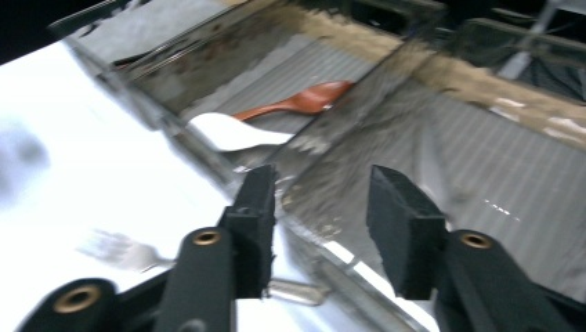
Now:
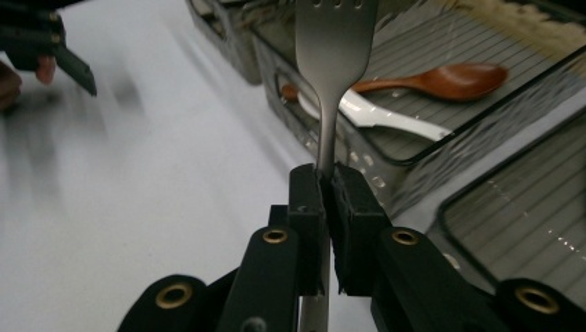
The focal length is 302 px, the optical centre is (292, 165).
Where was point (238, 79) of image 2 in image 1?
[138, 126]
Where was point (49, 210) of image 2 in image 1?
out of view
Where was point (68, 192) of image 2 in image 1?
out of view
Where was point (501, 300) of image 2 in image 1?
on the gripper
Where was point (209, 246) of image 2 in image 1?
[124, 278]
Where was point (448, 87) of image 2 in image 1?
[312, 104]
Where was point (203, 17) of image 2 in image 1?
[99, 75]
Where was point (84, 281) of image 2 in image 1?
out of view
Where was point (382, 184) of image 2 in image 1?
hidden
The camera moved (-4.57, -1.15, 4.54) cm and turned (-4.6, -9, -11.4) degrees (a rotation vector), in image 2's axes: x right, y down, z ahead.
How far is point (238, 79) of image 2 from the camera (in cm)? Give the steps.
Same point in image 1: (138, 126)
Lens distortion: small
Corrected for the turn = (138, 126) rotated by (4.6, 9, 11.4) degrees = (204, 80)
Parallax in x = 204 − 238 = -34 px
Pixels from centre = 204 − 292 = -88 px
Depth = (focal length × move right − pixels from centre × move ahead) ÷ parallax = (302 × (-4.57) − (-88) × 4.54) ÷ (-34) = (-1380.14 − (-399.52)) ÷ (-34) = -980.62 ÷ (-34) = 28.8 cm
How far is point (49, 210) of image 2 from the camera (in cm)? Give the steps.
Same point in image 1: out of view, so can't triangulate
Depth by eye ≈ 23.1 cm
